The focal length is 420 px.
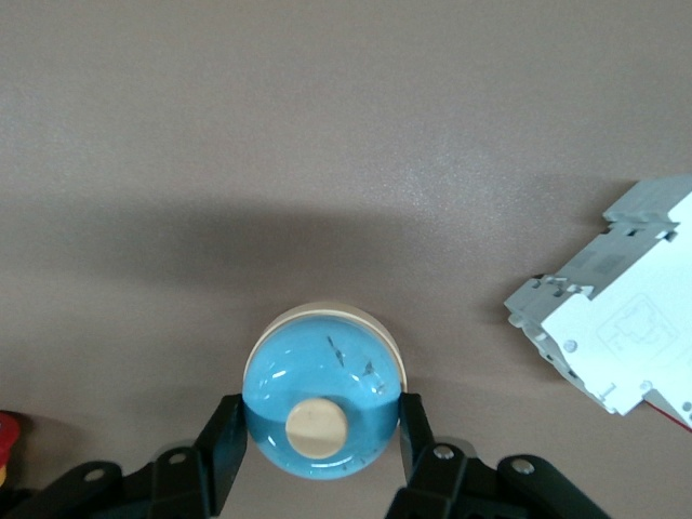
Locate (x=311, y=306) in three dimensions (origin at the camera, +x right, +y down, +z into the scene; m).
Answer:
(-0.014, 0.017, 0.161)

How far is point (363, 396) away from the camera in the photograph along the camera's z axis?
13.5cm

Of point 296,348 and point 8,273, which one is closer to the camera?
point 296,348

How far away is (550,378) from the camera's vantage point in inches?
6.64

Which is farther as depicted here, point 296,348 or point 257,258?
point 257,258

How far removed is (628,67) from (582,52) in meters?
0.018

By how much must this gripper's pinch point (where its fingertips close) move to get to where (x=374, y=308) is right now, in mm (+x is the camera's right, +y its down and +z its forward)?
(21, -41, 3)

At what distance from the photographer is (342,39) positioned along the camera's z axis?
155 mm

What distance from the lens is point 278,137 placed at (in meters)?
0.159

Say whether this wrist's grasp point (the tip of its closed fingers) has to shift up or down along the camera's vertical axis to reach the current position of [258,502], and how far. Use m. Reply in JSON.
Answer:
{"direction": "down", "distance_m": 0.043}

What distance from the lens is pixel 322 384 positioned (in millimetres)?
133

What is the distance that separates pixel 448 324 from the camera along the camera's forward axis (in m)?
0.167

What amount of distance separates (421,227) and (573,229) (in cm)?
5.9

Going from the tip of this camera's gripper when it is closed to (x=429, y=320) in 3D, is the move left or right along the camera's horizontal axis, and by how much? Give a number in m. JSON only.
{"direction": "right", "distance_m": 0.043}

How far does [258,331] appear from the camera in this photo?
0.551 ft

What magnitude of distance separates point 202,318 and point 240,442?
5.0cm

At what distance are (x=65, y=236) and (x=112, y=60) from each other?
71mm

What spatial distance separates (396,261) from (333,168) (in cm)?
4.3

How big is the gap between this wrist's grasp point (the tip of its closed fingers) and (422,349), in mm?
47

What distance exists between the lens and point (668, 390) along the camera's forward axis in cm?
13.3

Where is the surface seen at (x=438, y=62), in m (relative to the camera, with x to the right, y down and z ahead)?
(0.034, -0.074, 0.156)

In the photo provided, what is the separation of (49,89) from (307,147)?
0.101 m

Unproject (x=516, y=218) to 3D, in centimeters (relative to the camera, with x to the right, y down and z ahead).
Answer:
(6.5, -1.6, 16.2)

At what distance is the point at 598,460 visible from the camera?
0.565 ft
